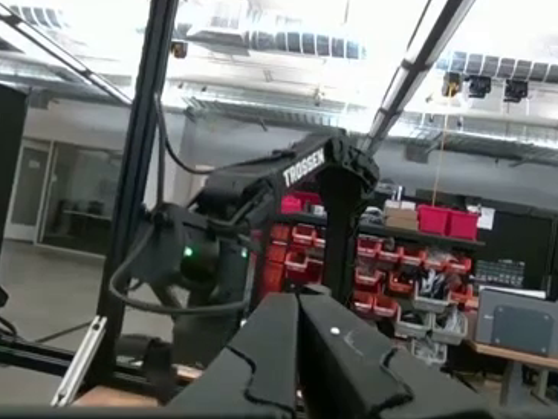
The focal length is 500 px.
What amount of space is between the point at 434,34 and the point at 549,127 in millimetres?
2074

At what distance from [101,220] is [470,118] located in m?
3.368

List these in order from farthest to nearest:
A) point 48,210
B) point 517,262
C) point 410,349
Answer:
point 48,210 → point 517,262 → point 410,349

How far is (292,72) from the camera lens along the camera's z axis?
14.338 feet

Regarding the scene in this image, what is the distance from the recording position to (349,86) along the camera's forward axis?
441.8 centimetres

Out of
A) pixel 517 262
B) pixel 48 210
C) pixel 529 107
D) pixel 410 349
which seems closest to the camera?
pixel 410 349

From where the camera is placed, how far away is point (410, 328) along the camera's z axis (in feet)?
6.872

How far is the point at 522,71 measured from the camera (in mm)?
3678

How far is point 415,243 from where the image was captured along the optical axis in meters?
2.211

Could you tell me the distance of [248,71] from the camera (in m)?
4.417

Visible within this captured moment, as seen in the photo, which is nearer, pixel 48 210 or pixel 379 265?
pixel 379 265

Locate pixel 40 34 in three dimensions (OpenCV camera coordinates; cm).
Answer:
(-196.1, -143.8, 395.0)

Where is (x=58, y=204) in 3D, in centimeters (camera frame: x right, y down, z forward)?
(-209.2, -5.1, 456.0)

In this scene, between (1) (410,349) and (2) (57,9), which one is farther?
(2) (57,9)

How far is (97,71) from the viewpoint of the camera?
4.438 meters

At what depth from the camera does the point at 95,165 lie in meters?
4.610

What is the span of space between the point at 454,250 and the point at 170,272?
6.491 ft

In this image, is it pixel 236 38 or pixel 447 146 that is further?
pixel 447 146

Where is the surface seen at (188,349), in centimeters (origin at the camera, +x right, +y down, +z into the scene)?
(-8.3, 12.8, 44.5)

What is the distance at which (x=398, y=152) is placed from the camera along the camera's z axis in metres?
4.509

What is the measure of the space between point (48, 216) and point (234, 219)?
4574 millimetres

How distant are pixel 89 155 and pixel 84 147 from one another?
0.096 m

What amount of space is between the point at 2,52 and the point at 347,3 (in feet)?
10.091
